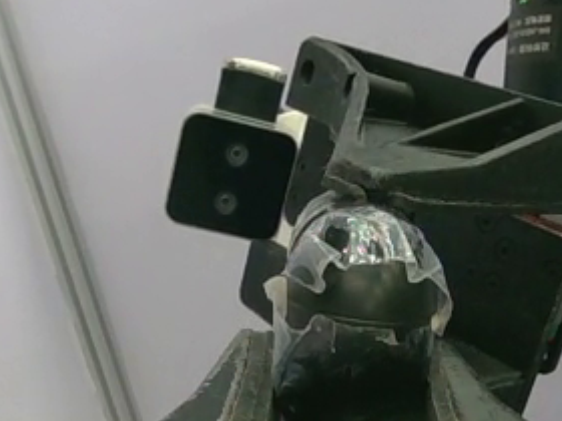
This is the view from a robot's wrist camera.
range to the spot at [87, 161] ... 927 mm
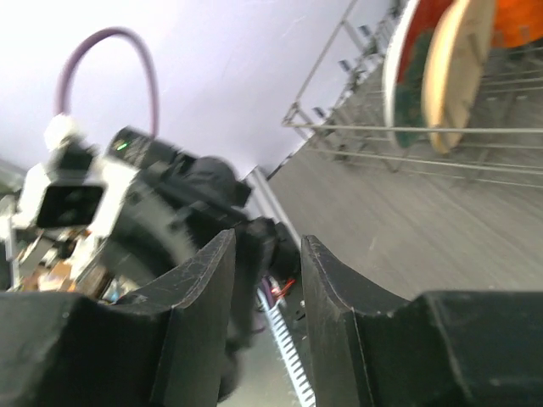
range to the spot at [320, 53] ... 713 mm
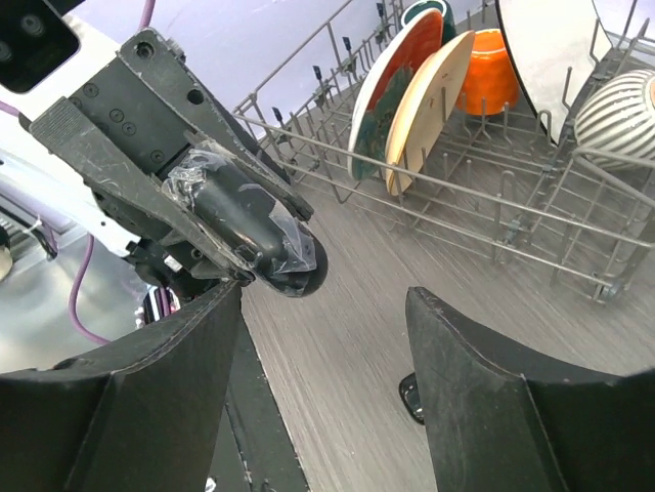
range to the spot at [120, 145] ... 194 mm
